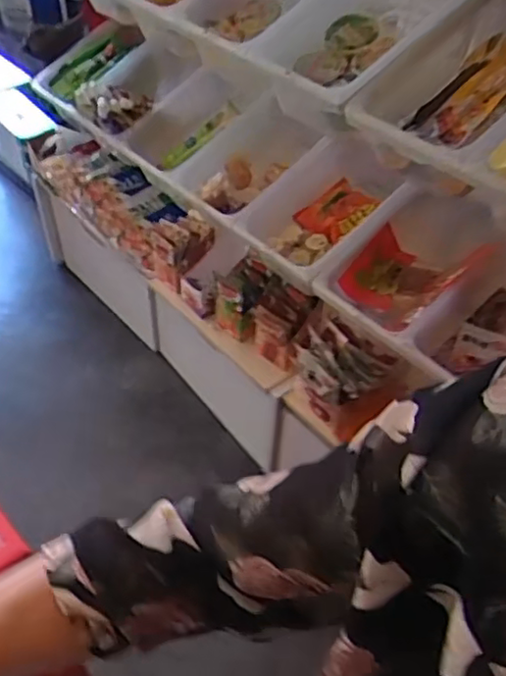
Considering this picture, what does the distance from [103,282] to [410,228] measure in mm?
897

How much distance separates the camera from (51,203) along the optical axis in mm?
1721

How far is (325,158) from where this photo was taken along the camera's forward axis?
125.1 centimetres

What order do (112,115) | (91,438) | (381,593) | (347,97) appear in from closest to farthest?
(381,593), (347,97), (112,115), (91,438)

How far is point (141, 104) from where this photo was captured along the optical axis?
1.406m

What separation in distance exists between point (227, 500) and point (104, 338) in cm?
152.3

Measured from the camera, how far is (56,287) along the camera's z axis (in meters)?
1.827

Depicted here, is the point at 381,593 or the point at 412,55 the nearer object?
the point at 381,593

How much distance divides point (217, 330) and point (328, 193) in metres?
0.357

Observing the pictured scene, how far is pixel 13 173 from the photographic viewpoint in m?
2.232

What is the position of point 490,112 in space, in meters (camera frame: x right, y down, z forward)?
(0.313, -0.297, 0.900)

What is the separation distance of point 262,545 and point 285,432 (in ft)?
3.325

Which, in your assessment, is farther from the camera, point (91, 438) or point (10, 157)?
point (10, 157)

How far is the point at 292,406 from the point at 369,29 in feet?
2.184

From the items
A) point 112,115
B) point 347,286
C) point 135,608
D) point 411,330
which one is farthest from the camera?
point 112,115

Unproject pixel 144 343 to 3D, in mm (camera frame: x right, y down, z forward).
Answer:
(-301, 17, 1777)

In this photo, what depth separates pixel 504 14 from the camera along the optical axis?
95.3 centimetres

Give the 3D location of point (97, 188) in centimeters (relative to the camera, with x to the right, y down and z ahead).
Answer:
(-39.4, -37.6, 163.0)

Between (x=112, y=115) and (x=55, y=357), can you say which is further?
(x=55, y=357)

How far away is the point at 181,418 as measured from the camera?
5.410ft

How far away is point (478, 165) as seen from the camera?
0.838m

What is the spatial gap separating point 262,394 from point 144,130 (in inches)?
25.27

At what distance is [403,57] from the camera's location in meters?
0.957
